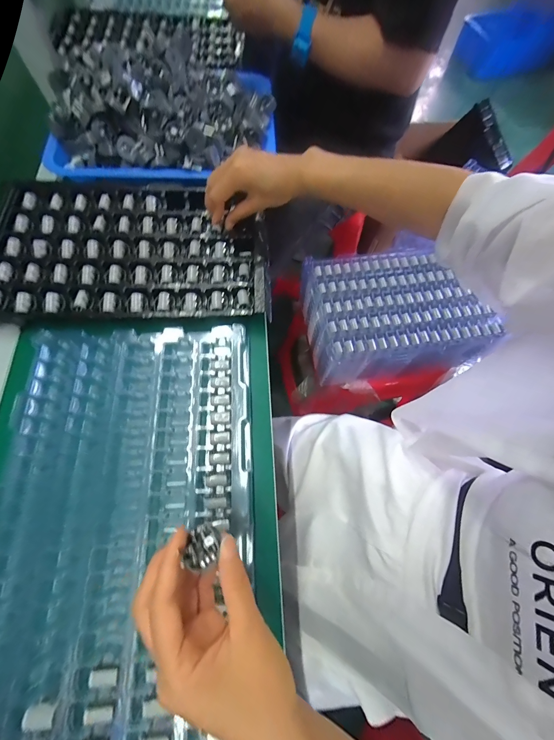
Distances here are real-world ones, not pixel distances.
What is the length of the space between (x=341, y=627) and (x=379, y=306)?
48.6 cm

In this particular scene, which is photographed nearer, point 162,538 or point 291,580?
point 162,538

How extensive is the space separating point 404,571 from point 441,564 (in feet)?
0.130

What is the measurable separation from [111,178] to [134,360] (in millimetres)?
271

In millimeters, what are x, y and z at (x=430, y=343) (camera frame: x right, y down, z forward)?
(275, -48, 513)

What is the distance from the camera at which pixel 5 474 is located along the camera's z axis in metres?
0.273

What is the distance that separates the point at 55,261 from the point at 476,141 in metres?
1.174

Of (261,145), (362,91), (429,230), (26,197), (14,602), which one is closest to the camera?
(14,602)

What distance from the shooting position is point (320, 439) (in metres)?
0.493

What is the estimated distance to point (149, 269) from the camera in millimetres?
361

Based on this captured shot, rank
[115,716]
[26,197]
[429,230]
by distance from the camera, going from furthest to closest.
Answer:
1. [26,197]
2. [429,230]
3. [115,716]

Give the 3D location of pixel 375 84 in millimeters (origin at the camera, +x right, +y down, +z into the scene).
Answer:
(169, -492, 493)

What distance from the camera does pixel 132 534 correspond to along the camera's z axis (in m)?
0.259

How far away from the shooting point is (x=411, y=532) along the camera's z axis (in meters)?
0.334

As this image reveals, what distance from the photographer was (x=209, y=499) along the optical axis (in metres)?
0.269

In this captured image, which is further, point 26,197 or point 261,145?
point 261,145

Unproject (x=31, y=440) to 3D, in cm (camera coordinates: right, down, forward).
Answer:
(-24.1, 6.9, 28.0)

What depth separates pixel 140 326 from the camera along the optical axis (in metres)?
0.328

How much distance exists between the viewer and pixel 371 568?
342 millimetres

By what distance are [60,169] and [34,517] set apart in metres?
0.451

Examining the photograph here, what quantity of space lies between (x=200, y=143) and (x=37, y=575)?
520 mm

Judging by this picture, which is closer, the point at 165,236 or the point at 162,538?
the point at 162,538

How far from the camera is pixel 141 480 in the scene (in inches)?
10.76
